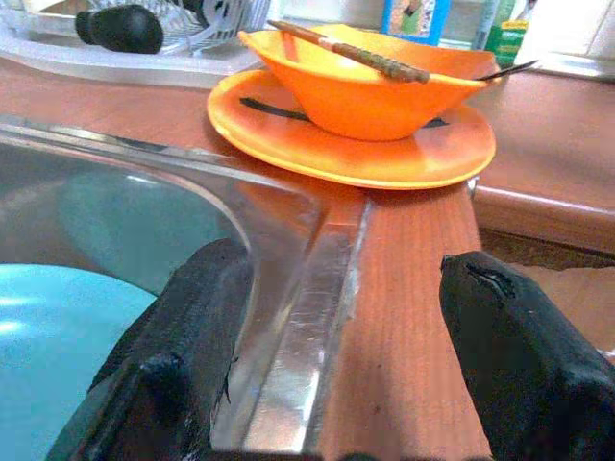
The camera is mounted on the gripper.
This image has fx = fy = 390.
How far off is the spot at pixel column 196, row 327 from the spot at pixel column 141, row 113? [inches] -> 11.5 in.
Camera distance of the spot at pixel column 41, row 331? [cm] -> 24.4 cm.
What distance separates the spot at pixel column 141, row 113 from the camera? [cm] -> 30.9 cm.
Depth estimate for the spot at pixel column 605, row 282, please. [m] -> 0.307 m.
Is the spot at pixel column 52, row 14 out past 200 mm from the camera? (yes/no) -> Yes.
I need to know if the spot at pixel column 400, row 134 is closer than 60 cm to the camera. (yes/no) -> Yes.
